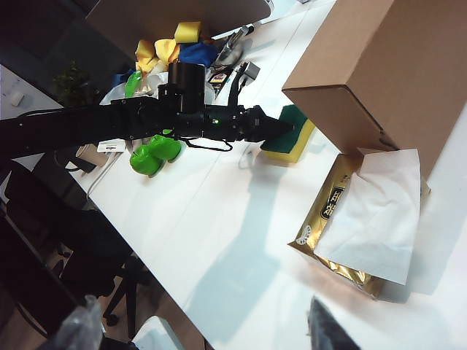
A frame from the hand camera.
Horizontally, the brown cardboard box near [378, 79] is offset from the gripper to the right.
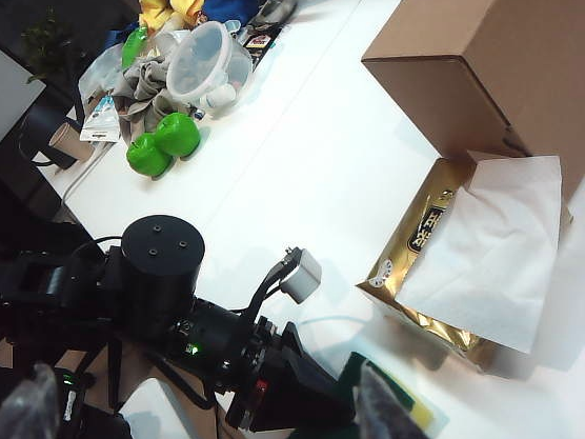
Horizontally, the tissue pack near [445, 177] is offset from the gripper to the right.
